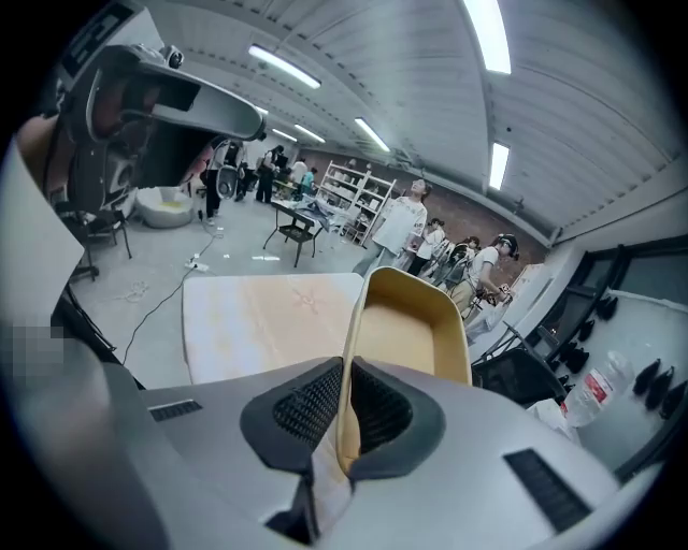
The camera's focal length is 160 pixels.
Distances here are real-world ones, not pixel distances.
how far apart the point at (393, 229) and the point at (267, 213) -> 12.0 feet
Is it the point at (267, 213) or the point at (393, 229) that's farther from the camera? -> The point at (267, 213)
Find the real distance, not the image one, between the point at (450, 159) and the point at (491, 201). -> 4.9 feet
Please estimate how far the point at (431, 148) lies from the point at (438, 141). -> 1.8 feet
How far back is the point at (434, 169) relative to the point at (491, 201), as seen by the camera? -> 3.7 feet
